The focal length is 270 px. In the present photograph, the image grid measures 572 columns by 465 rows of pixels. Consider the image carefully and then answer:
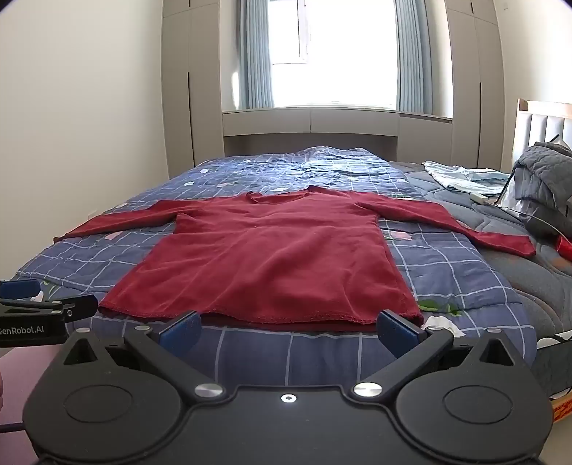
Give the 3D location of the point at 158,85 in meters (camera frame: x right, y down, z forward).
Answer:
(-1.084, -1.262, 1.879)

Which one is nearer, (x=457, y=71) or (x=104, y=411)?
(x=104, y=411)

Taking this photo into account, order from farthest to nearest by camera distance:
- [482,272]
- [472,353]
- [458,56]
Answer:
[458,56] > [482,272] > [472,353]

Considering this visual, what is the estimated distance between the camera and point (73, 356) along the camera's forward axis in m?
0.059

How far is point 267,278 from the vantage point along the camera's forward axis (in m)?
0.315

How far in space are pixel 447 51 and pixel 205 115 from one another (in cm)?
211.6

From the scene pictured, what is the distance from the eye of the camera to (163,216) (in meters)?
0.584

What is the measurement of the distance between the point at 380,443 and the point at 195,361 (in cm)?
24.4

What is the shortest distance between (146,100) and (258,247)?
6.735 feet

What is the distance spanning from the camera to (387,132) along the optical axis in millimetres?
1895

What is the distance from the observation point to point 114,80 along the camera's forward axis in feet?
4.508

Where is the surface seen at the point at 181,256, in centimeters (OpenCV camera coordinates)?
(-17.0, 3.8, 41.7)

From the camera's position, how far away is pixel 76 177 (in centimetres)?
122.7

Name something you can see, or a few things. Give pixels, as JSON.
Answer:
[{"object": "grey folded blanket", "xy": [544, 178]}]

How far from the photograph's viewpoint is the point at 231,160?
4.857 feet

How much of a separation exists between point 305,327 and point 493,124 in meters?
2.457

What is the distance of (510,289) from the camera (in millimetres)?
268

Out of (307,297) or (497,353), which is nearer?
(497,353)
